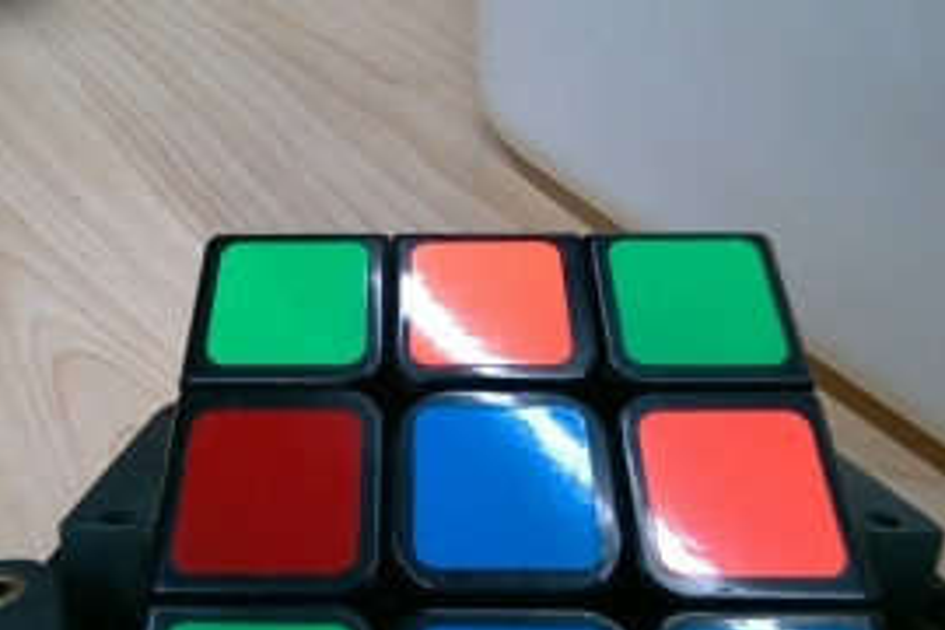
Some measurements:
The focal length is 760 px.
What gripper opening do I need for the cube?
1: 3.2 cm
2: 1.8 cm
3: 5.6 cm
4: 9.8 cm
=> 2
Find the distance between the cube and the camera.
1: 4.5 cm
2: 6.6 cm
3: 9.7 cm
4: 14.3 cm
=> 2
